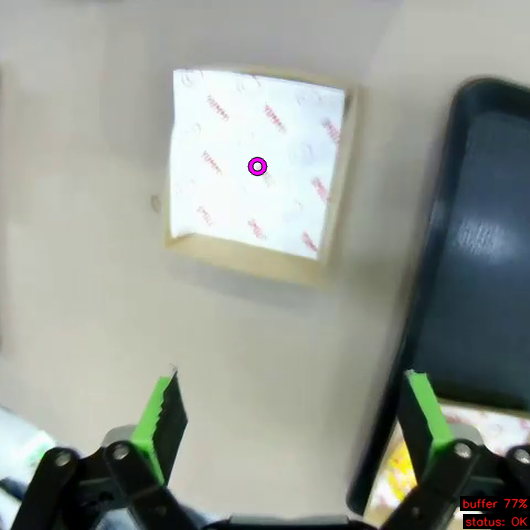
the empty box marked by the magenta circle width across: 13.7 centimeters
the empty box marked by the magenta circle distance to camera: 30.0 centimeters
